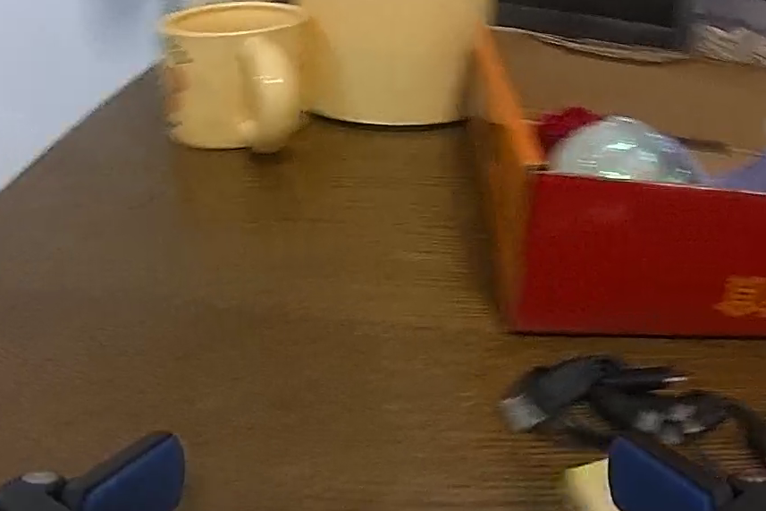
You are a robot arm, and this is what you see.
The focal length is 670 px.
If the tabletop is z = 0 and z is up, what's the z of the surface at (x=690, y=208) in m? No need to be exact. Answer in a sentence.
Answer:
The surface at (x=690, y=208) is 0.07 m above the tabletop.
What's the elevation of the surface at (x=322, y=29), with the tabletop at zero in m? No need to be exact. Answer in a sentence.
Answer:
The surface at (x=322, y=29) is 0.07 m above the tabletop.
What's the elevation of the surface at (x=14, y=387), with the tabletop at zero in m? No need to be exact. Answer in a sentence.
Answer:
The surface at (x=14, y=387) is 0.00 m above the tabletop.
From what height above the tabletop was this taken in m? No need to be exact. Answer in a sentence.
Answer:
The camera is 0.17 m above the tabletop.
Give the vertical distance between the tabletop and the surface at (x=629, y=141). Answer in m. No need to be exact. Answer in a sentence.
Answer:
Relative to the tabletop, the height of the surface at (x=629, y=141) is 0.06 m.
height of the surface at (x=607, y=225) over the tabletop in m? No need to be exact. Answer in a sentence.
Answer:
Relative to the tabletop, the height of the surface at (x=607, y=225) is 0.06 m.
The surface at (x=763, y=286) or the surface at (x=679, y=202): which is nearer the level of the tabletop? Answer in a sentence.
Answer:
Of the surface at (x=763, y=286) and the surface at (x=679, y=202), the surface at (x=763, y=286) is lower.
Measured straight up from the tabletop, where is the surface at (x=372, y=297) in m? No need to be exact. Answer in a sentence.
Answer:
Relative to the tabletop, the height of the surface at (x=372, y=297) is 0.00 m.
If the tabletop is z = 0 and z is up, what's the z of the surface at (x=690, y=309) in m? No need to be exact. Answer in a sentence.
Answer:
Relative to the tabletop, the height of the surface at (x=690, y=309) is 0.02 m.
